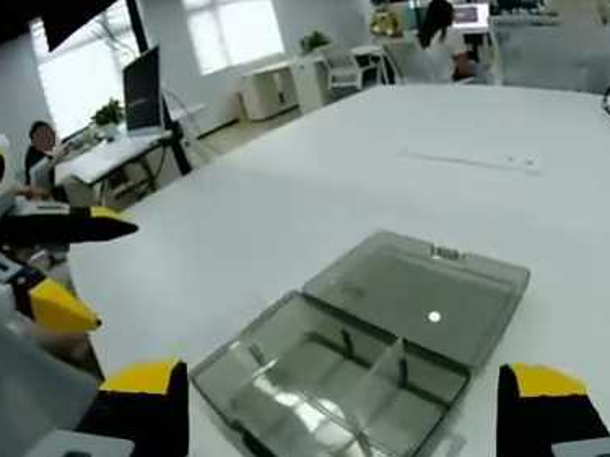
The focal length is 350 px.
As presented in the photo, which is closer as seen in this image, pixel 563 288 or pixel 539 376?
pixel 539 376

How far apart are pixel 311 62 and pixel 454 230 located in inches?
143.81

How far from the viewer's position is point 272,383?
0.262 metres

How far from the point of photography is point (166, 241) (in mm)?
539

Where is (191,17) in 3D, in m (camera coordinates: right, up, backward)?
(-1.738, 3.002, -4.104)

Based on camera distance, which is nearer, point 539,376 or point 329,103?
point 539,376

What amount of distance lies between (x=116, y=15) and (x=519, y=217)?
5105mm

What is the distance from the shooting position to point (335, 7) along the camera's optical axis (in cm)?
531.3

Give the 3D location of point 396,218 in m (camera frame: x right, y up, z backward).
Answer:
(0.114, 0.012, -0.420)

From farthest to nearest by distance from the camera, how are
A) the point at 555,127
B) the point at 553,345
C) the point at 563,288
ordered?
1. the point at 555,127
2. the point at 563,288
3. the point at 553,345

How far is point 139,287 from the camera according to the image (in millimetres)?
443

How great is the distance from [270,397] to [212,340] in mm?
100

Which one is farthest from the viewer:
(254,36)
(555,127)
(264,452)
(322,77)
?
(254,36)

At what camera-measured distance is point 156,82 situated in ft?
2.581

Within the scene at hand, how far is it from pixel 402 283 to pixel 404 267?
0.022m

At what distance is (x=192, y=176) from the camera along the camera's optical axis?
2.668 ft

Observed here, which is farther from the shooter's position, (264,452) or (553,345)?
(553,345)

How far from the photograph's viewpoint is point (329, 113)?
1.001 metres

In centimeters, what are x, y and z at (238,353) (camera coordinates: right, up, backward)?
(-5.4, -9.7, -25.3)

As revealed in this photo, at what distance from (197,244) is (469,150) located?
0.473m

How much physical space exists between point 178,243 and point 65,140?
433.8 cm

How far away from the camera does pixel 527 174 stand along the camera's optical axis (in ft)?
1.370

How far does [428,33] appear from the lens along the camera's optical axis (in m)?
1.747
